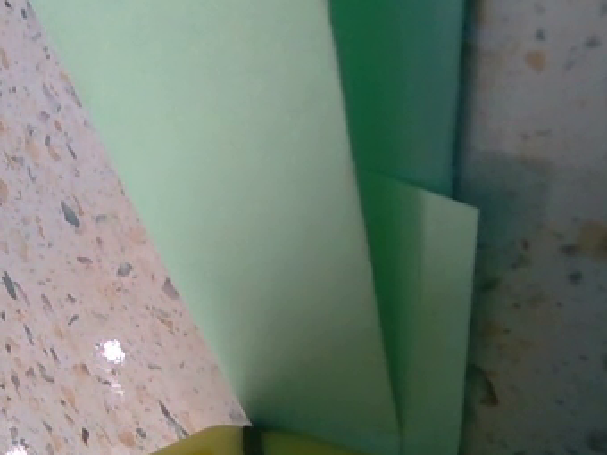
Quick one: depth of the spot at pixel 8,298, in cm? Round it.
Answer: 12 cm
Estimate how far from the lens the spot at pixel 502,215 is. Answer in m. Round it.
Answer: 0.06 m
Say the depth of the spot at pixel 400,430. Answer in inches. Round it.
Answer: 3 in
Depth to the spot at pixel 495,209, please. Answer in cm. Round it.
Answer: 6 cm
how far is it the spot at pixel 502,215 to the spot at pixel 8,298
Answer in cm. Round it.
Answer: 9 cm
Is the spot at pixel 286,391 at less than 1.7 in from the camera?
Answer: no
